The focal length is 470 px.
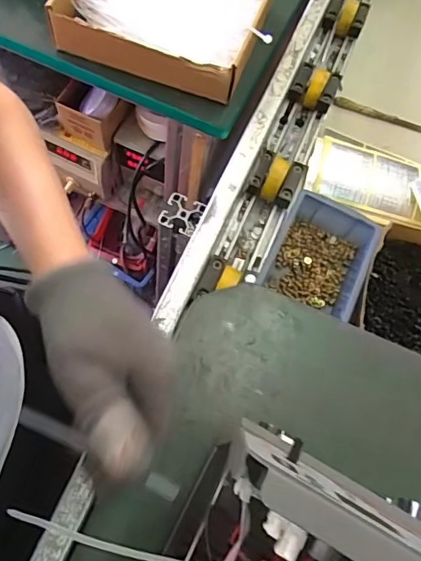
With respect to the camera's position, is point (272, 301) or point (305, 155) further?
point (305, 155)

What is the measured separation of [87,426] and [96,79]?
418mm

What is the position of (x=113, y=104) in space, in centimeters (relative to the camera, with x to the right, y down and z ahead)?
(-14.6, -26.6, 68.5)

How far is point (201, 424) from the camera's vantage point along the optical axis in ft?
1.260

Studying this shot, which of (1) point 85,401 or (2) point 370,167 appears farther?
(2) point 370,167

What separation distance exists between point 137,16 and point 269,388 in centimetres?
41.2

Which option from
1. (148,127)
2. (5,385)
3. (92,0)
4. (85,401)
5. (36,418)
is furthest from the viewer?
(148,127)

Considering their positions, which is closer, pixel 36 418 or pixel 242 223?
pixel 36 418

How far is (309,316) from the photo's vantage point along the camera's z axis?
1.387 ft

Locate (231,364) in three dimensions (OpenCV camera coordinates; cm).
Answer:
(1.7, 6.9, 40.4)

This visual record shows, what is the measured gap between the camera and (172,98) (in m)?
0.499

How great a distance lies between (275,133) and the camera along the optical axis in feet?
1.857

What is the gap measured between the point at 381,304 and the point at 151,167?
1.383 feet

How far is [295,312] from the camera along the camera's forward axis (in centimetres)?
42.2

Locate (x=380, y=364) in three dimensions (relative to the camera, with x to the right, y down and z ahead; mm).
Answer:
(141, 69, 413)

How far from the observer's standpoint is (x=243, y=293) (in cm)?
42.6

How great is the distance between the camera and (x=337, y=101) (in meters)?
0.622

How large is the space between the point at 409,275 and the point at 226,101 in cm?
27.5

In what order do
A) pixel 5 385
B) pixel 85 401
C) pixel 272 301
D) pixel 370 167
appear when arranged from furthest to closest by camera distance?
pixel 370 167, pixel 272 301, pixel 5 385, pixel 85 401

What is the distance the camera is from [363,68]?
819 mm

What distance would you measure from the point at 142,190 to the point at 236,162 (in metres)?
0.411

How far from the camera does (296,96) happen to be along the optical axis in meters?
0.569

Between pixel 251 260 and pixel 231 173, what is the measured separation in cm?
9.7
